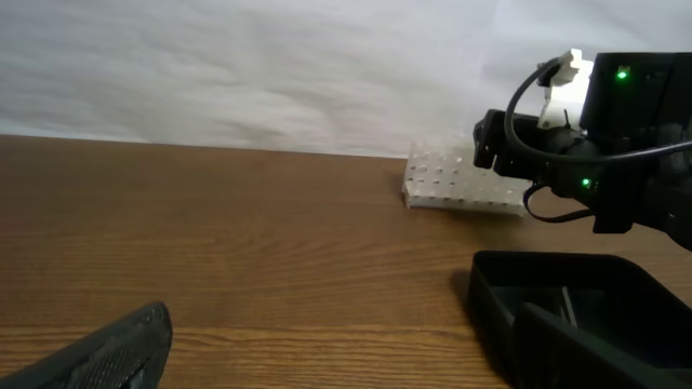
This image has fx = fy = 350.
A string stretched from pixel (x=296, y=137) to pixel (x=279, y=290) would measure 34.0 centimetres.
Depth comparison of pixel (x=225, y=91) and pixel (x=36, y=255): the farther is pixel (x=225, y=91).
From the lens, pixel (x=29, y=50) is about 52.7 centimetres away.
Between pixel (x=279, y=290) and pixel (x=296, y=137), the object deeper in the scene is pixel (x=296, y=137).
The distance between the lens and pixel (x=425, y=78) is 58.1 centimetres.
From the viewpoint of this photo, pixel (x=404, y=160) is 65.2 centimetres away.
